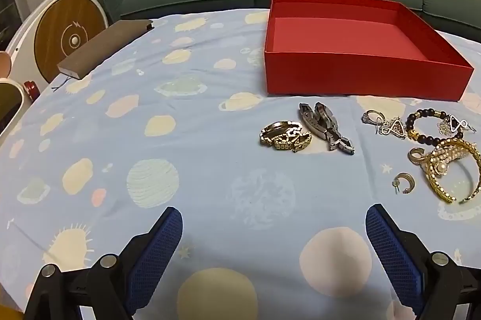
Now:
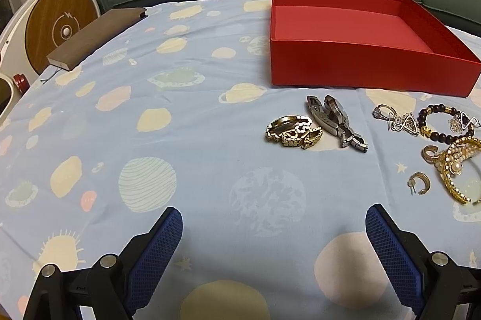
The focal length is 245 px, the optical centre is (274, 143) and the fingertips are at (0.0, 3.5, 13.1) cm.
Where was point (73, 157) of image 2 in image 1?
[85, 159]
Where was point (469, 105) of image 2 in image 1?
[460, 109]
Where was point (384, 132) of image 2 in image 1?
[371, 136]
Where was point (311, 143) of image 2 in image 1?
[301, 146]
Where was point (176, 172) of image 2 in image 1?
[179, 173]
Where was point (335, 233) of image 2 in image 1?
[321, 227]
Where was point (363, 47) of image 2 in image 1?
[356, 56]
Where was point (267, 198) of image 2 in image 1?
[259, 196]
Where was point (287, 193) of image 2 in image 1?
[278, 191]
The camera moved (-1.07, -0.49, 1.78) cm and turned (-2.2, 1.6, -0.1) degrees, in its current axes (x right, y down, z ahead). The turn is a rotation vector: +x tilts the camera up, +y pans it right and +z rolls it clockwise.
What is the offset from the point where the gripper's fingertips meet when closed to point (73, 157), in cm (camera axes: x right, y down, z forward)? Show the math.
In image 1: (85, 159)
Lens distortion: too large to triangulate
Depth by eye ≈ 17.9 cm
Right of the camera ≈ -19.7 cm
Down from the camera ≈ 1.3 cm
Offset = (right, down, depth) - fingertips = (-19.7, 1.3, 17.9) - (0.0, 3.5, 13.1) = (-19.7, -2.2, 4.8) cm
Is that point where the fingertips would close? no
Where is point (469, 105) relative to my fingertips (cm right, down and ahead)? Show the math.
In image 1: (460, 109)
Lens distortion: too large to triangulate
Depth by eye ≈ 21.7 cm
Right of the camera ≈ 22.8 cm
Down from the camera ≈ -4.5 cm
Offset = (right, down, depth) - fingertips = (22.8, -4.5, 21.7) - (0.0, 3.5, 13.1) = (22.8, -8.0, 8.6) cm
Is that point where the fingertips would close? no
